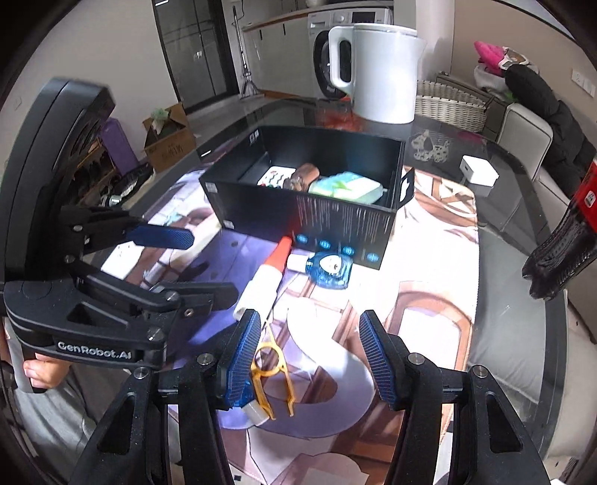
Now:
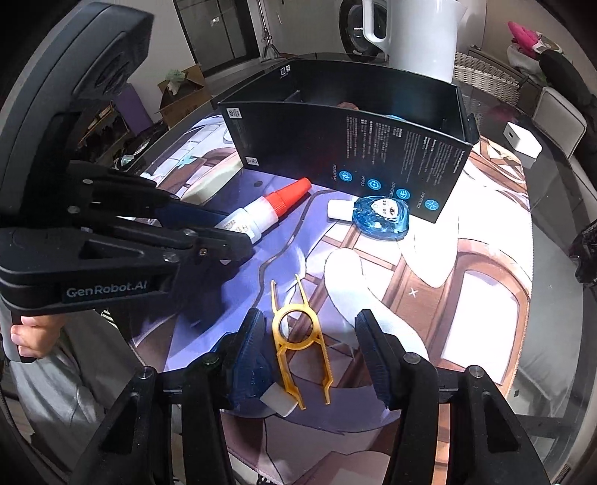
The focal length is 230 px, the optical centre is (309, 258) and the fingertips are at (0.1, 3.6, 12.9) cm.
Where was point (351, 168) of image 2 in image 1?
[305, 232]
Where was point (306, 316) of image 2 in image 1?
[274, 351]
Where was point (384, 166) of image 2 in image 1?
[330, 231]
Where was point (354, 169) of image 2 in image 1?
[308, 233]
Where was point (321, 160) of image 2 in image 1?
[282, 226]
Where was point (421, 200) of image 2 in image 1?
[363, 254]
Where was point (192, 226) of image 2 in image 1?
[176, 286]
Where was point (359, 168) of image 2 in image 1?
[312, 232]
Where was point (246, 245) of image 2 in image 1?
[230, 297]
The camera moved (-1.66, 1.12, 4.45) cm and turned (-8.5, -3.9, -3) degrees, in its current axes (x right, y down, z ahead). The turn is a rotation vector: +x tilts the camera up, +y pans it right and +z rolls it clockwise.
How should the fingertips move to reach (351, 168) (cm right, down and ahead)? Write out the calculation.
Match in image 1: (305, 232)
Lens distortion: too large to triangulate
Depth ≈ 14.7 cm
Right of the camera ≈ 2.9 cm
Down from the camera ≈ -6.2 cm
From the fingertips = (right, down, depth) − fingertips = (2.9, -6.2, 14.7) − (0.1, 3.6, 12.9) = (2.8, -9.8, 1.8) cm
Between the fingers? no
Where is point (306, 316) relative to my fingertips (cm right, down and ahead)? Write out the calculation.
Match in image 1: (274, 351)
Lens distortion: too large to triangulate
Depth ≈ 13.4 cm
Right of the camera = (x − centre x) × depth ÷ focal length = (306 − 309) × 13.4 ÷ 230 = -0.2 cm
Down from the camera = (y − centre y) × depth ÷ focal length = (316 − 258) × 13.4 ÷ 230 = 3.4 cm
From the fingertips = (right, down, depth) − fingertips = (-0.2, 3.4, 13.4) − (0.1, 3.6, 12.9) = (-0.3, -0.2, 0.5) cm
Between the fingers? maybe
